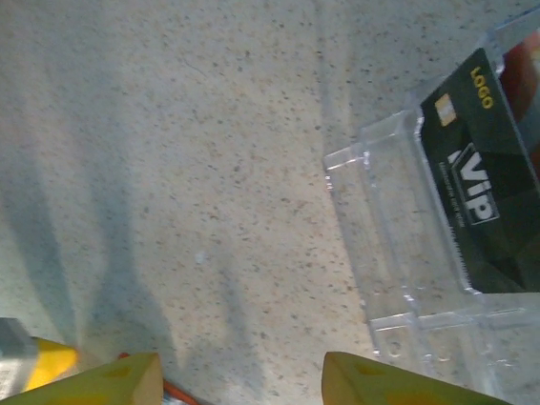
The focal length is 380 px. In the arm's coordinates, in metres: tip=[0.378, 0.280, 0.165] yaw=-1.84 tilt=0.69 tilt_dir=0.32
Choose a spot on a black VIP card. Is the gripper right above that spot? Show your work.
Black VIP card: at (483, 181)
Where the gripper would land: (343, 308)
Gap right in the picture ≈ 0.066 m
Gap up in the picture ≈ 0.058 m
Picture right, in the arm's axes = (cos(yaw), sin(yaw)) = (cos(-1.84), sin(-1.84)) = (-0.266, -0.964)
Picture up, in the arm's axes = (-sin(yaw), cos(yaw)) = (0.964, -0.266)
Move = gap right · picture right + gap up · picture up = 0.066 · (-0.266, -0.964) + 0.058 · (0.964, -0.266) = (0.038, -0.079) m
Target = tip + move = (0.378, 0.280) + (0.038, -0.079) = (0.416, 0.201) m
Length of the move = √(0.038² + (-0.079)²) = 0.088 m
Lined up (within 0.02 m)? 0.088 ≥ 0.02, so no
